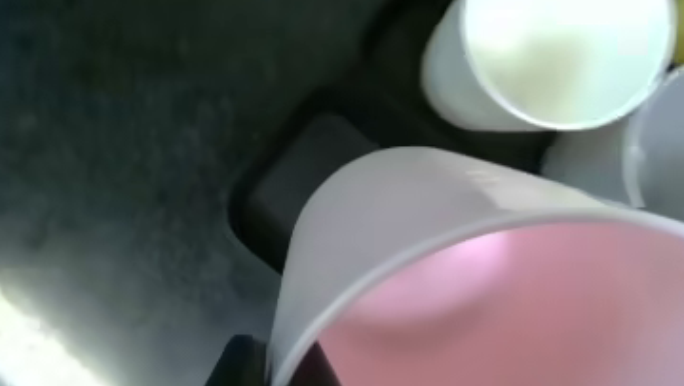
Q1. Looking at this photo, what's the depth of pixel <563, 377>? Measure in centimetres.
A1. about 14.1 centimetres

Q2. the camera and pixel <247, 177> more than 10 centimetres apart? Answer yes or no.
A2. yes

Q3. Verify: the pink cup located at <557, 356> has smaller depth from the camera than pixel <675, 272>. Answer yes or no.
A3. no

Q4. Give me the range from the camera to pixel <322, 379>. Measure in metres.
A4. about 0.079 metres

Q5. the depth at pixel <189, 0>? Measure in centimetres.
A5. about 29.1 centimetres

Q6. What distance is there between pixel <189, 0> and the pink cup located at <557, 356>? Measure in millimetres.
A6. about 229 millimetres

